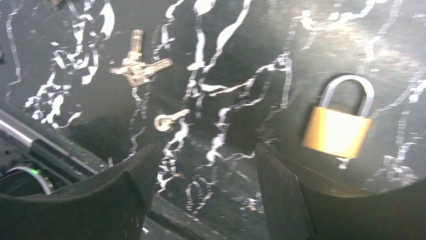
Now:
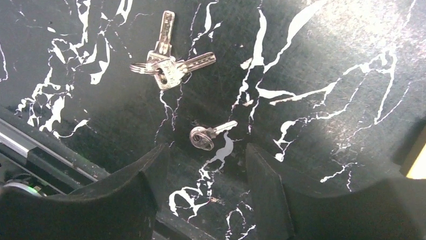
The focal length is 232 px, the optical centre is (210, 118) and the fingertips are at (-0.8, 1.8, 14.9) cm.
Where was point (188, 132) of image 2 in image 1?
[154, 119]
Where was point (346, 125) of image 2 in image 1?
[263, 110]
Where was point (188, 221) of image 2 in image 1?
[158, 195]
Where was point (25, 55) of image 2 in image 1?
[34, 63]
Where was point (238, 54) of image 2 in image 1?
[186, 59]
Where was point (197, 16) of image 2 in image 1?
[157, 33]
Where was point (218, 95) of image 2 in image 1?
[174, 90]
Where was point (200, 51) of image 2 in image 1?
[160, 58]
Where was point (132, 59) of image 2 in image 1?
[113, 64]
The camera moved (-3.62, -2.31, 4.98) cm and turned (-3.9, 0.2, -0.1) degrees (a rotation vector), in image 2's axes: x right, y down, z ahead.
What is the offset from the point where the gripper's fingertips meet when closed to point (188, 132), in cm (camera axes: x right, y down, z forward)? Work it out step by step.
In image 1: (154, 119)
Lens distortion: small
Without the rotation = (154, 119) rotated by (3.9, -0.2, 0.1) degrees = (153, 103)
Parallax in x = 153 - 188 = -35 px
Pixels from centre = 153 - 210 = -57 px
Depth = (focal length * move right - pixels from centre * move ahead) / parallax = (232 * (-3.62) - (-57) * 4.98) / (-35) = (-839.84 - (-283.86)) / (-35) = -555.98 / (-35) = 15.9 cm
Right of the camera = (x - centre x) * depth / focal length = (188 - 210) * 15.9 / 232 = -1.5 cm
Down from the camera = (y - centre y) * depth / focal length = (132 - 118) * 15.9 / 232 = 1.0 cm
From the fingertips = (right, down, depth) - fingertips = (-1.5, 1.0, 15.9) - (-0.8, 1.8, 14.9) = (-0.7, -0.8, 1.0) cm
If I closed now, would that point be between the fingertips? maybe
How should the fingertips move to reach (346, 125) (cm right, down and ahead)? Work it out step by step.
In image 1: (263, 110)
Lens distortion: small
Without the rotation = (263, 110) rotated by (3.9, -0.2, 0.1) degrees = (262, 94)
Parallax in x = 262 - 346 = -84 px
Pixels from centre = 262 - 210 = 52 px
Depth = (focal length * move right - pixels from centre * move ahead) / parallax = (232 * (-3.62) - 52 * 4.98) / (-84) = (-839.84 - 258.96) / (-84) = -1098.8 / (-84) = 13.1 cm
Right of the camera = (x - centre x) * depth / focal length = (346 - 210) * 13.1 / 232 = 7.7 cm
Down from the camera = (y - centre y) * depth / focal length = (125 - 118) * 13.1 / 232 = 0.4 cm
From the fingertips = (right, down, depth) - fingertips = (7.7, 0.4, 13.1) - (-0.8, 1.8, 14.9) = (8.5, -1.4, -1.8) cm
If I closed now, would that point be between the fingertips? no
